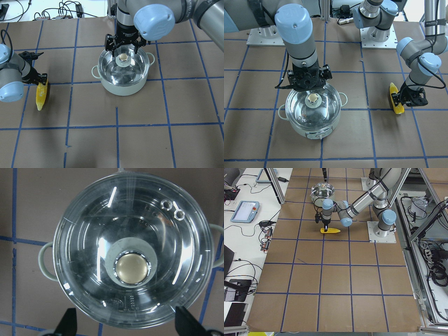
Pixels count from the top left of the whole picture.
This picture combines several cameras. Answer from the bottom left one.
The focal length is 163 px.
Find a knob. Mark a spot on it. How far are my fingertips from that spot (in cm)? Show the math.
Where the fingertips would meet: pixel (124, 310), depth ≈ 16.0 cm
Knob: pixel (131, 270), depth ≈ 19.1 cm
Ahead = object depth - fingertip depth = 19.1 - 16.0 = 3.1 cm
Right of the fingertips ≈ 1.0 cm
Down from the fingertips ≈ -3.6 cm
Straight-line distance = √(ahead² + right² + down²) = √(3.1² + 1.0² + (-3.6)²) = 4.9 cm
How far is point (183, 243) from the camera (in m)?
0.273
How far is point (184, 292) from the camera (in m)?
0.258
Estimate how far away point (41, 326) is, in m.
0.439
